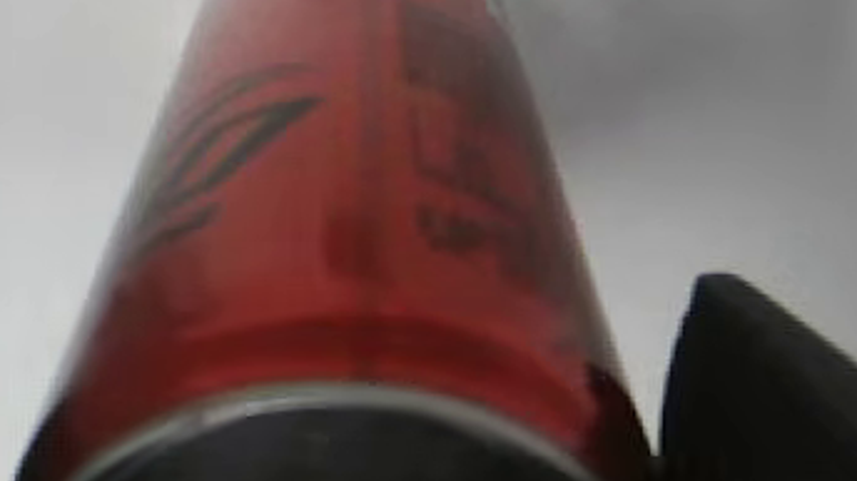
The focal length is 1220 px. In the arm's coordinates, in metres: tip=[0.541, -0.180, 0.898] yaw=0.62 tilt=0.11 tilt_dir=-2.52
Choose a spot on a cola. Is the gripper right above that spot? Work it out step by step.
Cola: at (340, 203)
Going straight down, the gripper lands at: (320, 388)
Error right in the image ≈ 0.002 m
Error up in the image ≈ 0.024 m
Image right, in the arm's axes = (cos(yaw), sin(yaw)) = (cos(0.62), sin(0.62)) = (0.814, 0.581)
Image up, in the arm's axes = (-sin(yaw), cos(yaw)) = (-0.581, 0.814)
Move = error right × image right + error up × image up = 0.002 × (0.814, 0.581) + 0.024 × (-0.581, 0.814) = (-0.012, 0.021) m
Target = tip + move = (0.541, -0.180) + (-0.012, 0.021) = (0.529, -0.159) m
Length of the move = √((-0.012)² + 0.021²) = 0.024 m
Lined up (within 0.02 m)? 0.024 ≥ 0.02, so no
